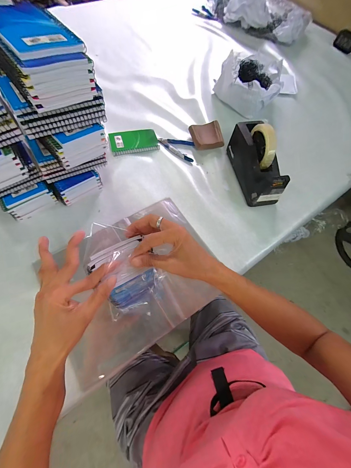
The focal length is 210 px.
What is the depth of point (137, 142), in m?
0.565
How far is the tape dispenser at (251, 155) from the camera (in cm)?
50.1
